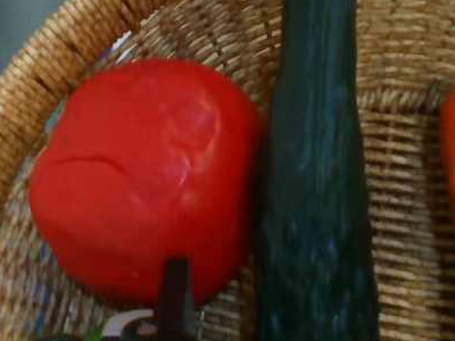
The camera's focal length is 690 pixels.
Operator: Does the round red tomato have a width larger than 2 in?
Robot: Yes.
